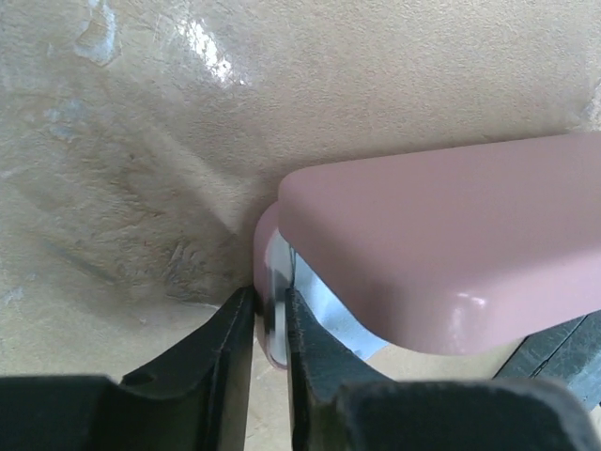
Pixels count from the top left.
Which sits closer to the camera, the surface at x=192, y=117 or the surface at x=463, y=133, in this frame?
the surface at x=192, y=117
farther from camera: the surface at x=285, y=275 or the surface at x=254, y=396?
the surface at x=254, y=396
which is deeper the surface at x=150, y=310 or the surface at x=23, y=39
the surface at x=150, y=310
From the camera, how far is the surface at x=110, y=333 in inches?
5.2 inches
Could you work out the distance between the surface at x=150, y=310 and the surface at x=285, y=275 in inches?
1.9 inches
